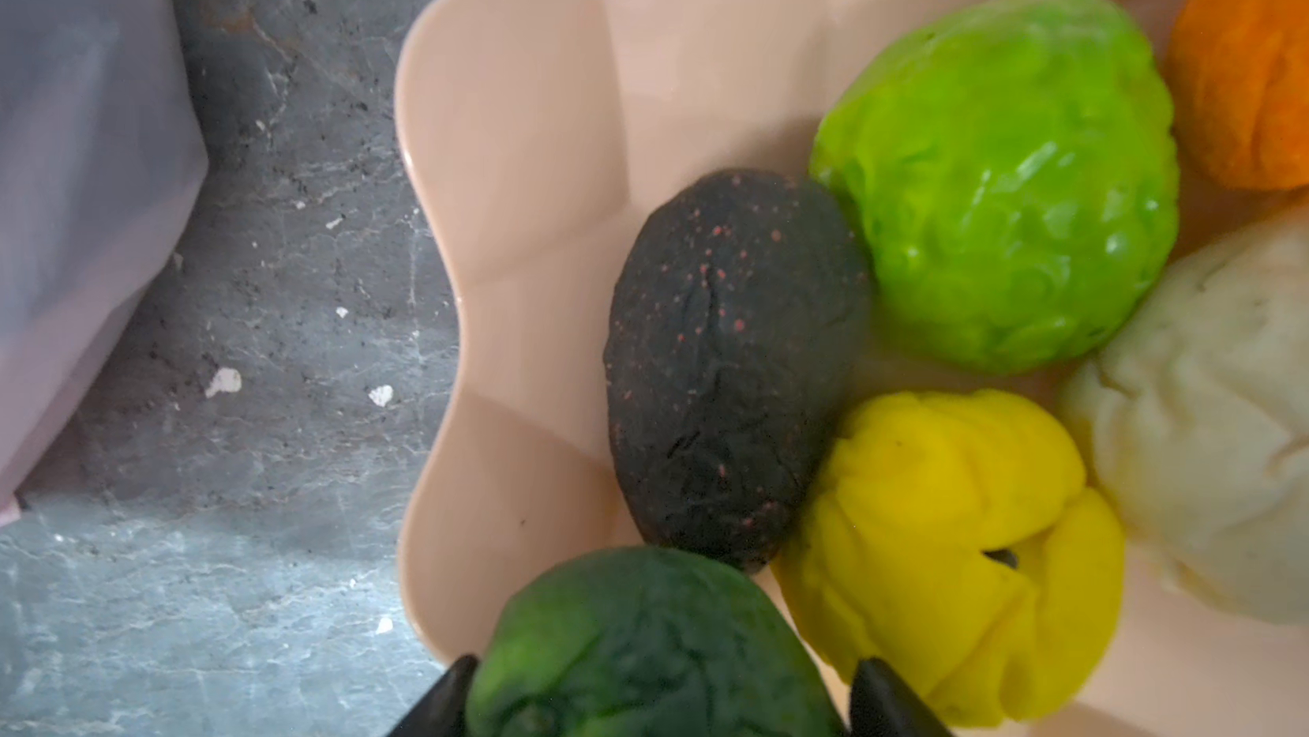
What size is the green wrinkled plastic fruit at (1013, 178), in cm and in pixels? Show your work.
True size ≈ 6.7 cm
Edges: (938, 21), (1094, 347)
Size in pixels = √((1094 − 938)² + (347 − 21)²) = 361 px
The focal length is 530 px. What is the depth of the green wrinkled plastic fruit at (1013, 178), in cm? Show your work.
Distance = focal length × true size / size in pixels = 530 × 6.7 / 361 = 9.8 cm
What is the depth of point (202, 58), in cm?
16.5
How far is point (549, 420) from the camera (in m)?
0.128
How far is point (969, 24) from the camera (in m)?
0.099
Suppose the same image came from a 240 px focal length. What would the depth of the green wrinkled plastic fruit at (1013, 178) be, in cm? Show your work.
Distance = focal length × true size / size in pixels = 240 × 6.7 / 361 = 4.5 cm
